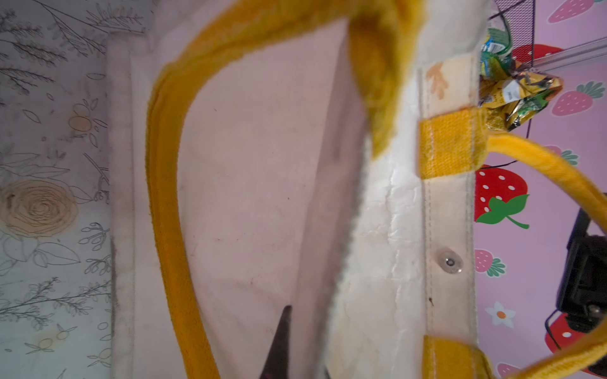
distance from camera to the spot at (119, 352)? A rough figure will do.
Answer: 7 inches
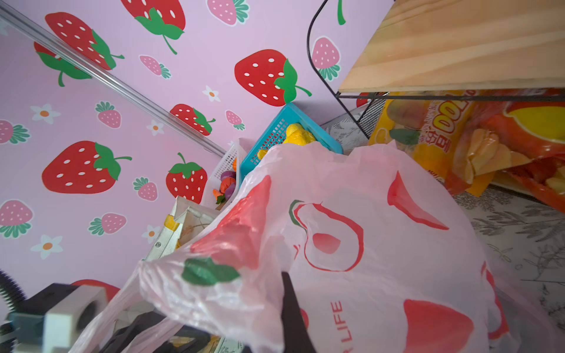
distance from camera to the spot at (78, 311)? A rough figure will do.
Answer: 5 inches
